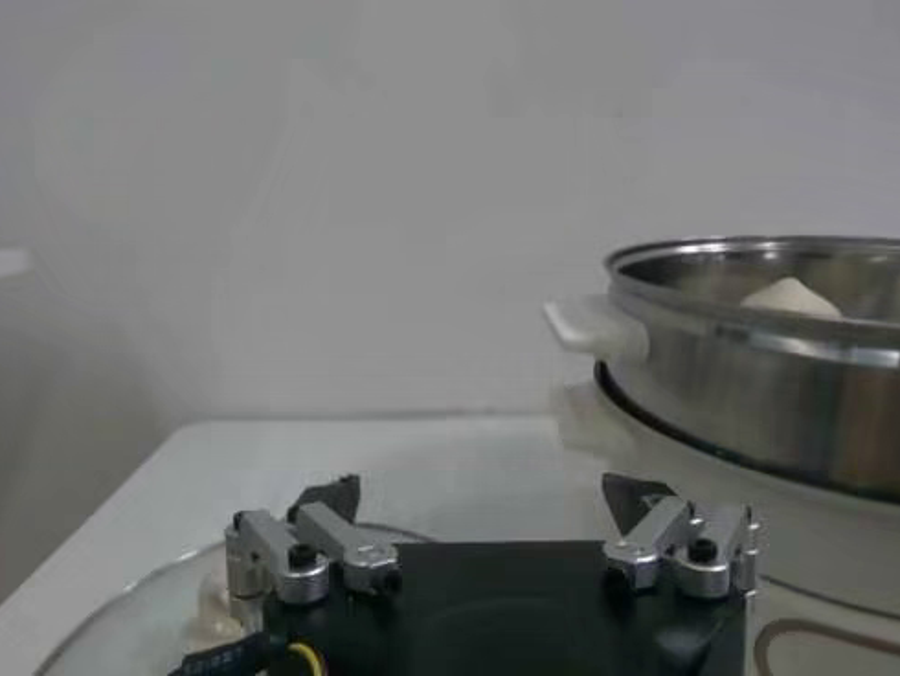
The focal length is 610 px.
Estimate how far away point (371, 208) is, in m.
0.64
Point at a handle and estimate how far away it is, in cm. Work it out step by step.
Position in the image: (596, 329)
Edge pixels: (550, 323), (646, 329)
Span in the image = √((646 - 550)² + (329 - 323)²) = 96 px
Actual span ≈ 5.2 cm
Distance = focal length · actual span / span in the image = 610 · 5.2 / 96 = 33.0 cm
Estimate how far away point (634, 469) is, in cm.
32.9
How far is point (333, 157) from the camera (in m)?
0.62
